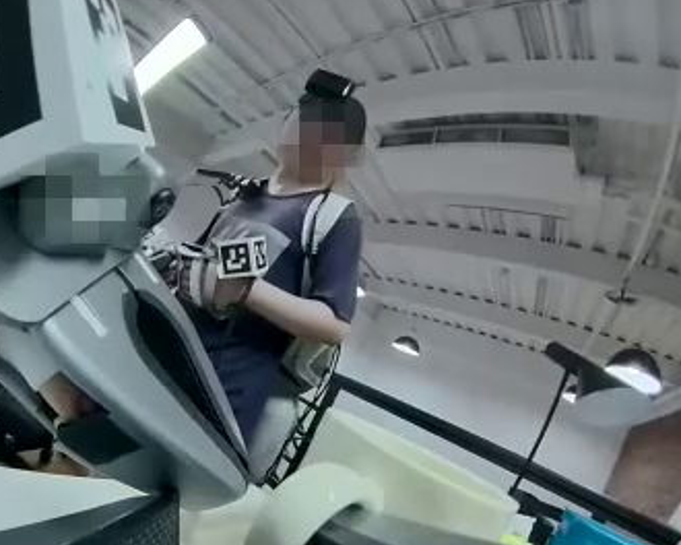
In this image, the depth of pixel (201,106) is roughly 3.00 meters.
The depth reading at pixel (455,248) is 3.64 meters.
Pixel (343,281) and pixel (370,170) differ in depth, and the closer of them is pixel (343,281).
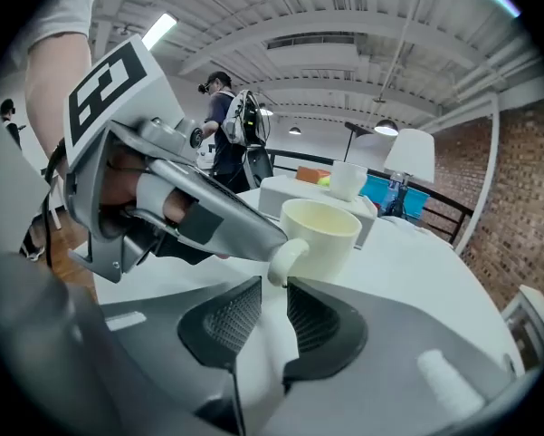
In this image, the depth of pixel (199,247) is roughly 0.07 meters.
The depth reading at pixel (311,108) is 3.84 meters.
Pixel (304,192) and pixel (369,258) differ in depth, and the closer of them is pixel (369,258).
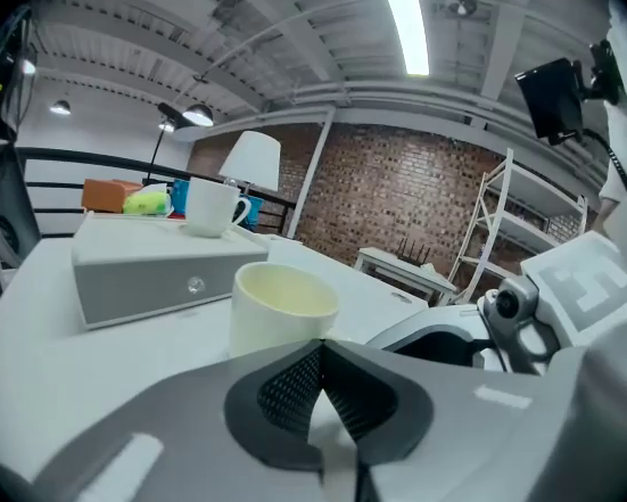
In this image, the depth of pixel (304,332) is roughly 0.11 meters.
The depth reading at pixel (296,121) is 2.58 meters.
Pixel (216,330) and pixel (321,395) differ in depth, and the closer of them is pixel (321,395).
